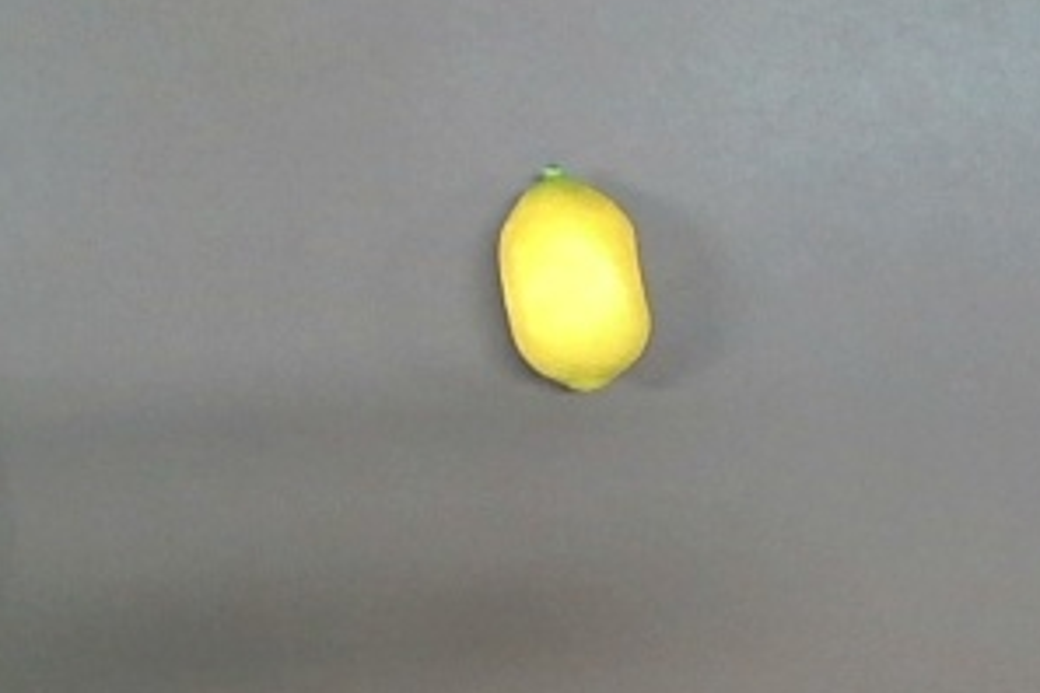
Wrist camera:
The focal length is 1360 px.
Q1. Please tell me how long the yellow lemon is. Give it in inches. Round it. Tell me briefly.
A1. Best guess, 4 inches.

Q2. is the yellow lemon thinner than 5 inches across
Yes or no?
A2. Yes

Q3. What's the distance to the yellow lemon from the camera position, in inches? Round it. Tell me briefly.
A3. Roughly 21 inches.

